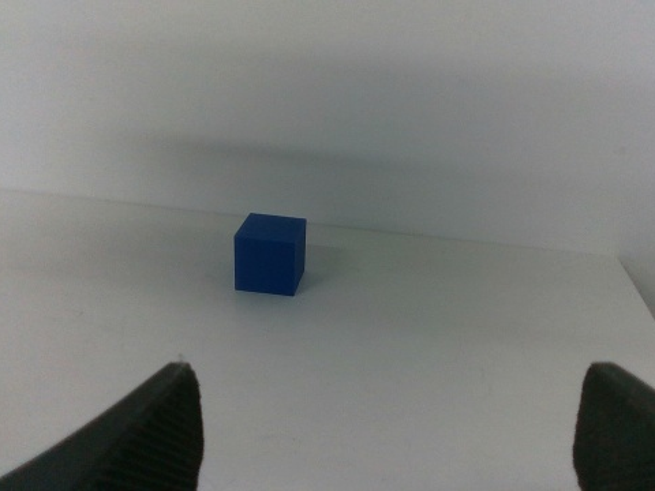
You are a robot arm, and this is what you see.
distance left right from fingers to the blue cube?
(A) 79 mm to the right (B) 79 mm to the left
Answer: B
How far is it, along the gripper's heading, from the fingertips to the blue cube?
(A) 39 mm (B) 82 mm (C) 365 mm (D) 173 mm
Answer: C
